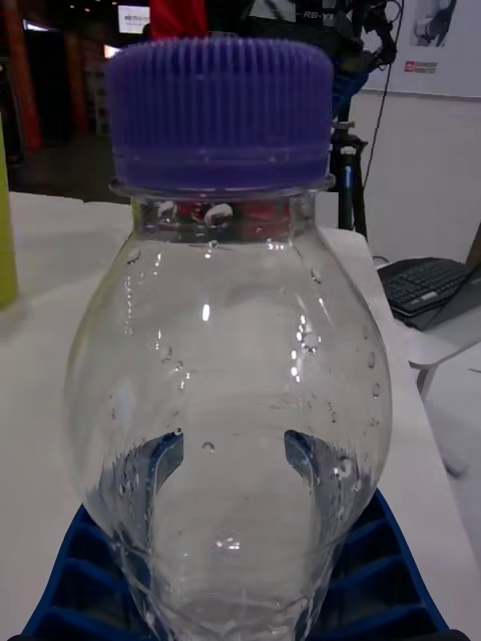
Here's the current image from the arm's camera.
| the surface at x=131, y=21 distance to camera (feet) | 13.4 |
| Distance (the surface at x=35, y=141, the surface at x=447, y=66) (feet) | 13.2 |
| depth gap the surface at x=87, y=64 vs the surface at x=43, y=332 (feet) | 13.0 |
